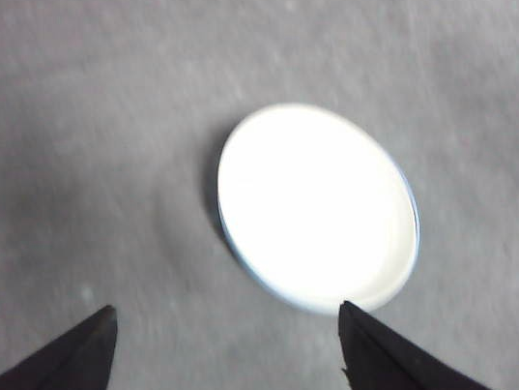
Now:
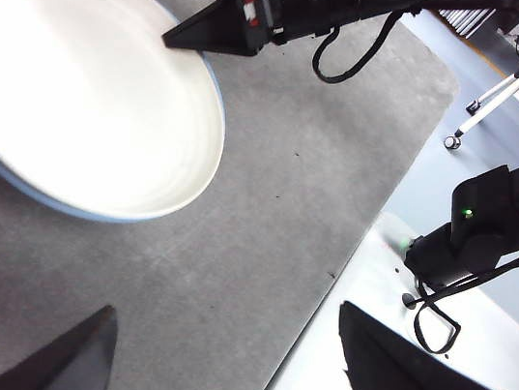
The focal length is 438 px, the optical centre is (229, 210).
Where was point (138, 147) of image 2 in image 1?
[335, 243]
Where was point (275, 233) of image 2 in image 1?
[462, 347]
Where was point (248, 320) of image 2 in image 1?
out of view
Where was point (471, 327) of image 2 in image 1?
out of view
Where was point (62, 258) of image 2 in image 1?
[239, 337]
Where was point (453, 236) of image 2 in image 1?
out of view
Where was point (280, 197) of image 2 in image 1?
[475, 303]
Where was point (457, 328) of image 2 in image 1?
out of view
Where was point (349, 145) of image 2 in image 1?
out of view
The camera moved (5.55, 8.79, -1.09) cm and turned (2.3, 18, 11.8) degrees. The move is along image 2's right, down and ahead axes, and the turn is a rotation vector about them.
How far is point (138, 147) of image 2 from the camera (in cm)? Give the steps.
Match in image 1: (335, 243)
Lens distortion: small
Without the rotation = (335, 243) rotated by (-2.3, -18, -11.8) degrees = (203, 252)
Shift in y = 252 - 147 = 105 px
Pixels from centre = 252 - 210 = 42 px
Depth = (focal length * move down - pixels from centre * move ahead) / shift = (438 * 8.79 - 42 * (-1.09)) / 105 = (3850.02 - (-45.78)) / 105 = 3895.8 / 105 = 37.1 cm
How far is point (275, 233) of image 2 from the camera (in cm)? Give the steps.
Match in image 1: (462, 347)
Lens distortion: small
Without the rotation = (462, 347) rotated by (-2.3, -18, -11.8) degrees = (330, 318)
Shift in y = 318 - 233 = 85 px
Pixels from centre = 318 - 210 = 108 px
Depth = (focal length * move down - pixels from centre * move ahead) / shift = (438 * 8.79 - 108 * (-1.09)) / 85 = (3850.02 - (-117.72)) / 85 = 3967.74 / 85 = 46.7 cm
